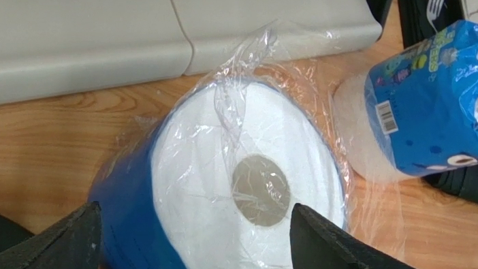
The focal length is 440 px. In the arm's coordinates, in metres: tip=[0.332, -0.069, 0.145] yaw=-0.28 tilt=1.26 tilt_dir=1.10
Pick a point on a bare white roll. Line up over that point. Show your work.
Bare white roll: pixel (235, 251)
Going straight down, the gripper lands at: (94, 253)
Gap right in the picture ≈ 0.038 m
Gap up in the picture ≈ -0.005 m
Picture right, in the arm's axes = (cos(yaw), sin(yaw)) = (cos(-0.28), sin(-0.28)) = (0.961, -0.276)
Picture up, in the arm's axes = (-sin(yaw), cos(yaw)) = (0.276, 0.961)
Move = gap right × picture right + gap up × picture up = 0.038 × (0.961, -0.276) + (-0.005) × (0.276, 0.961) = (0.035, -0.015) m
New position = tip + move = (0.332, -0.069) + (0.035, -0.015) = (0.367, -0.084) m
Length of the move = √(0.035² + (-0.015)²) = 0.038 m
Lined up to begin with (within 0.02 m)? 0.038 ≥ 0.02, so no
